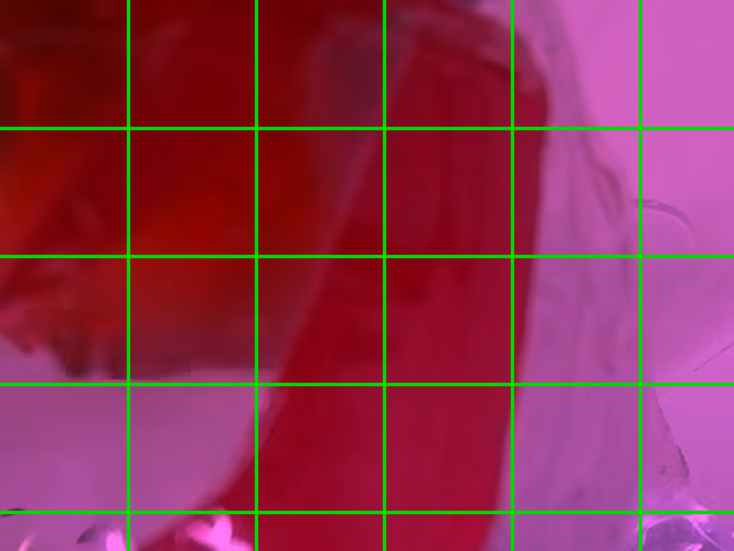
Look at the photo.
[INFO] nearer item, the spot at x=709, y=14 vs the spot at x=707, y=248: spot at x=709, y=14
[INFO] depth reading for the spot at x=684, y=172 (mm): 240
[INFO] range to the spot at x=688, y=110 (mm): 216
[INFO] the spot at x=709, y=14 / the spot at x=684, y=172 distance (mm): 63
